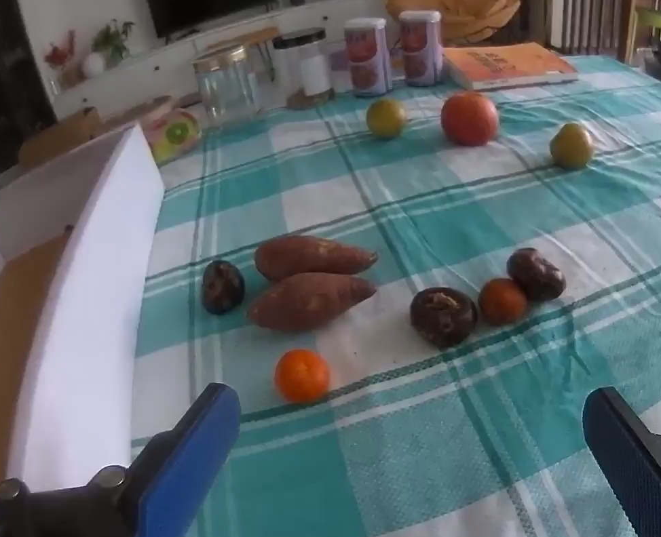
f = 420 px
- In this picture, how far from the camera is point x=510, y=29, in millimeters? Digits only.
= 2125
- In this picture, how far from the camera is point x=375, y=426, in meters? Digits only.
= 0.236
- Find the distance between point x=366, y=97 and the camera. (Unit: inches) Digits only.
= 23.9
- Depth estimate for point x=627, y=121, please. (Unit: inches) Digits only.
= 17.3
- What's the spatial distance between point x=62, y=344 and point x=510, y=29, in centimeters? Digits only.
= 274.8
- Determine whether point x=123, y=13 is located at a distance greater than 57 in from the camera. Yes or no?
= yes
